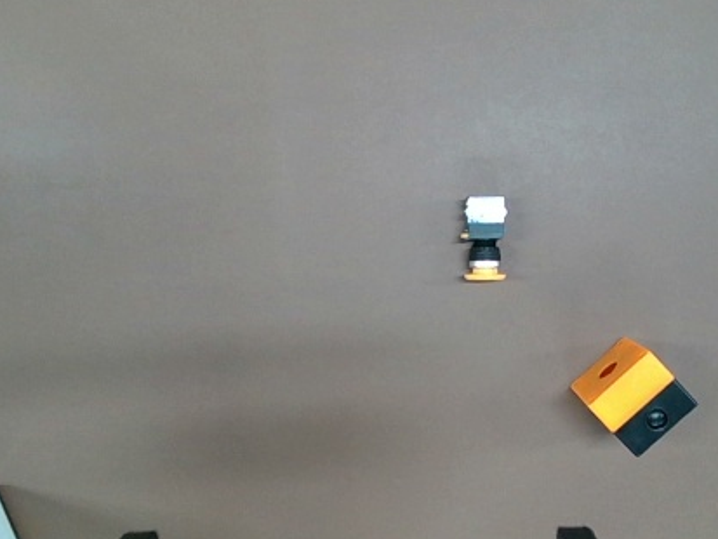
### Does the photo show a button?
yes

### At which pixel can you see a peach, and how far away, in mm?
not in this picture

### What's the distance from my viewpoint to the point at (x=249, y=131)?
roughly 646 millimeters

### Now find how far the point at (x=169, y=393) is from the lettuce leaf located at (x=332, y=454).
no lettuce leaf in view

